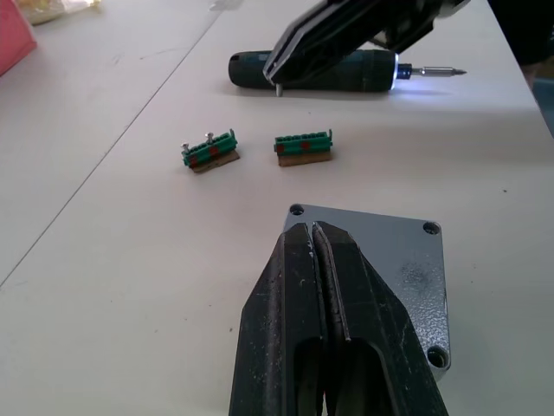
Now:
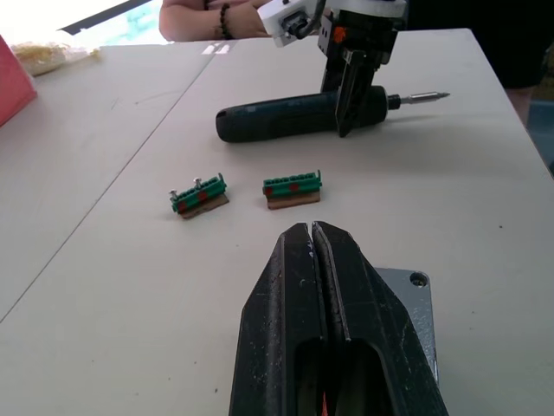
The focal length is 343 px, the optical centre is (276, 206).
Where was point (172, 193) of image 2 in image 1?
[184, 147]
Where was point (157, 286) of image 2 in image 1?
[170, 236]
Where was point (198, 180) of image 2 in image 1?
[210, 135]
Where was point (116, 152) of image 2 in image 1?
[123, 107]
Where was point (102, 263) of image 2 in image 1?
[115, 214]
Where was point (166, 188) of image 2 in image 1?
[178, 142]
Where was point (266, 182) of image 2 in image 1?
[277, 139]
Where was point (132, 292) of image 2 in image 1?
[146, 241]
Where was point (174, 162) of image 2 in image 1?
[183, 118]
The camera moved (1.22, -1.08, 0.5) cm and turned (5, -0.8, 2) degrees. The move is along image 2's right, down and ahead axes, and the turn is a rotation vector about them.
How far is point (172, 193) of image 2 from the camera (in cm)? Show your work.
Same point in image 1: (184, 147)
Lens distortion: small
With the camera's turn undone = (184, 147) rotated by (-5, 0.8, -2) degrees = (189, 181)
Shift in x = 189 - 172 = 17 px
Pixels from centre = 189 - 276 = -87 px
Depth = (focal length * move right - pixels from centre * move ahead) / shift = (343 * 1.22 - (-87) * 0.5) / 17 = (418.46 - (-43.5)) / 17 = 461.96 / 17 = 27.2 cm
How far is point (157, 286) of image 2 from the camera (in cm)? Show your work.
Same point in image 1: (170, 236)
Lens distortion: small
With the camera's turn undone = (170, 236) rotated by (-5, 0.8, -2) degrees = (176, 270)
Shift in x = 176 - 157 = 19 px
Pixels from centre = 176 - 276 = -100 px
Depth = (focal length * move right - pixels from centre * move ahead) / shift = (343 * 1.22 - (-100) * 0.5) / 19 = (418.46 - (-50)) / 19 = 468.46 / 19 = 24.7 cm
